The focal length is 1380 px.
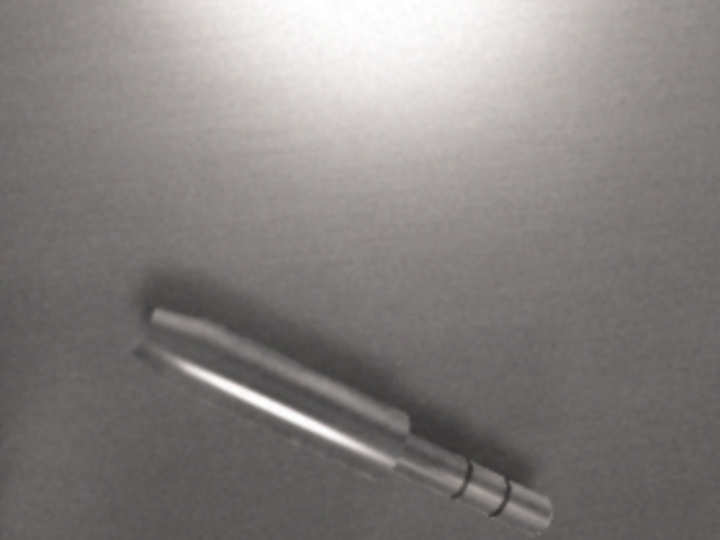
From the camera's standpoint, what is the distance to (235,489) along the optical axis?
0.219m

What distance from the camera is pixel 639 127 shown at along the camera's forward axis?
189 mm

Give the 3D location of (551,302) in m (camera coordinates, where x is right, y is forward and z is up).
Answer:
(0.028, 0.204, -0.005)

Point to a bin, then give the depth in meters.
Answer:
[510,181], 0.192 meters

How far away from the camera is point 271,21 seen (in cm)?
17.7

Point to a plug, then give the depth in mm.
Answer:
(317,412), 199 mm

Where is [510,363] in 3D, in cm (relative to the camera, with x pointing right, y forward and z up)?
(2.3, 21.0, -1.4)

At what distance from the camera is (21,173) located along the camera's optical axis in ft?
0.612

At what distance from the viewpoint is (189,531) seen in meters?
0.222

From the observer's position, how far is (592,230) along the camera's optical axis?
0.198 meters

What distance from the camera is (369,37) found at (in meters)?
0.179

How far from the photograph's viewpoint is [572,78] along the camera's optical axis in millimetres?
184
